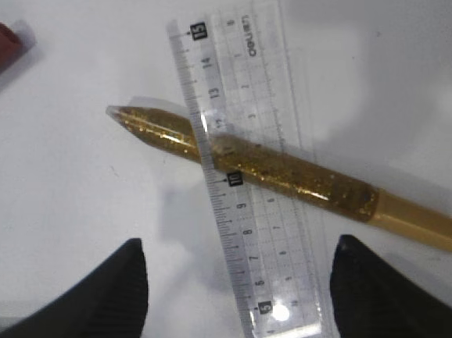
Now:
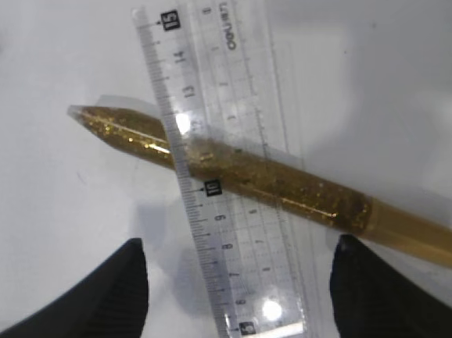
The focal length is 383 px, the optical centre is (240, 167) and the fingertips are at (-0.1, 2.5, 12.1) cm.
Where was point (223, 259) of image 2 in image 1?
[243, 244]
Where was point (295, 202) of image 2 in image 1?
[308, 192]
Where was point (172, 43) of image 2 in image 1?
[200, 50]
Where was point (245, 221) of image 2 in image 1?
[263, 209]
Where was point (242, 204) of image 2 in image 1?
[261, 194]
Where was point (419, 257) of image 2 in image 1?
[423, 243]
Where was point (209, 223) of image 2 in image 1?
[231, 211]
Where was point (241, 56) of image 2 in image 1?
[260, 62]
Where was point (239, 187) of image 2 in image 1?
[258, 178]
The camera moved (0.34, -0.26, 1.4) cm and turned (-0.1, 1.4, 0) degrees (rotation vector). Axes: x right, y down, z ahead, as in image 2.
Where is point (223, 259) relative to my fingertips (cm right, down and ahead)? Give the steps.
In image 1: (243, 244)
Lens distortion: small
Without the rotation = (243, 244) rotated by (0.1, -1.4, 0) degrees = (234, 243)
Parallax in y = 243 - 259 = -16 px
Pixels from centre = 243 - 167 = 76 px
Depth = (focal length * move down - pixels from centre * move ahead) / parallax = (383 * (-0.26) - 76 * 1.4) / (-16) = (-99.58 - 106.4) / (-16) = -205.98 / (-16) = 12.9 cm
Right of the camera = (x - centre x) * depth / focal length = (223 - 240) * 12.9 / 383 = -0.6 cm
Down from the camera = (y - centre y) * depth / focal length = (259 - 167) * 12.9 / 383 = 3.1 cm
From the fingertips = (right, down, depth) - fingertips = (-0.6, 3.1, 12.9) - (-0.1, 2.5, 12.1) = (-0.5, 0.6, 0.8) cm
If I closed now, would that point be between the fingertips? yes
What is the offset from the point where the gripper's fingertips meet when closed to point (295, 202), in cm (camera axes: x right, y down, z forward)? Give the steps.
In image 1: (308, 192)
Lens distortion: small
Without the rotation = (308, 192) rotated by (0.1, -1.4, 0) degrees = (298, 191)
Parallax in y = 191 - 202 = -11 px
Pixels from centre = 191 - 167 = 24 px
Depth = (focal length * move down - pixels from centre * move ahead) / parallax = (383 * (-0.26) - 24 * 1.4) / (-11) = (-99.58 - 33.6) / (-11) = -133.18 / (-11) = 12.1 cm
Right of the camera = (x - centre x) * depth / focal length = (295 - 240) * 12.1 / 383 = 1.7 cm
Down from the camera = (y - centre y) * depth / focal length = (202 - 167) * 12.1 / 383 = 1.1 cm
From the fingertips = (right, down, depth) - fingertips = (1.7, 1.1, 12.1) - (-0.1, 2.5, 12.1) = (1.8, -1.4, 0.0) cm
If I closed now, would that point be between the fingertips? maybe
